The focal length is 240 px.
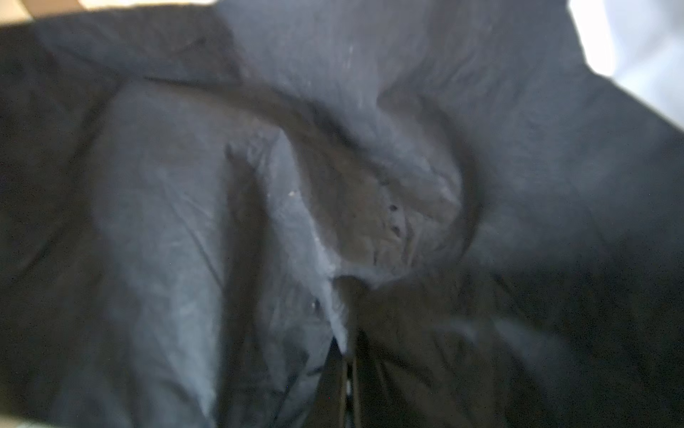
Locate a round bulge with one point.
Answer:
[388,207]

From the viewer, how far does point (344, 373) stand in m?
0.07

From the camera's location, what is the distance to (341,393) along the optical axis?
66 mm

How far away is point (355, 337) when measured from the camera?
0.09 m
